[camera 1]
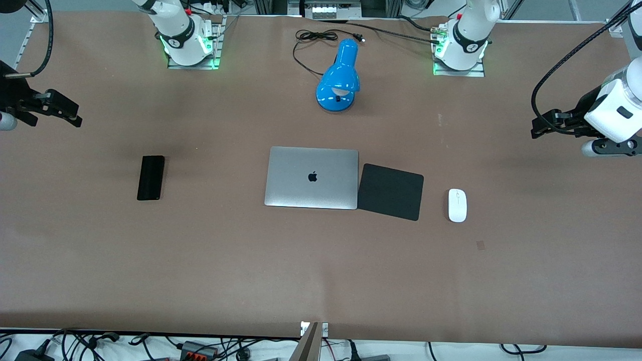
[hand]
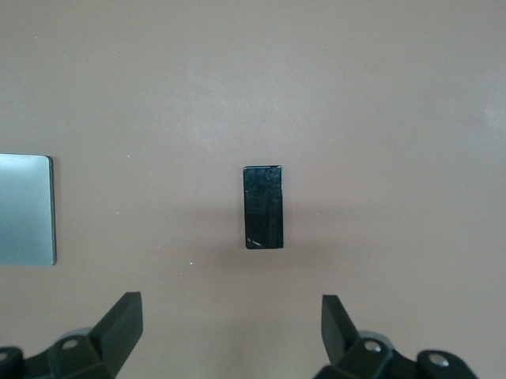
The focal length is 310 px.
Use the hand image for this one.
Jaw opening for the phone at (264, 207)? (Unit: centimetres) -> 7.1 centimetres
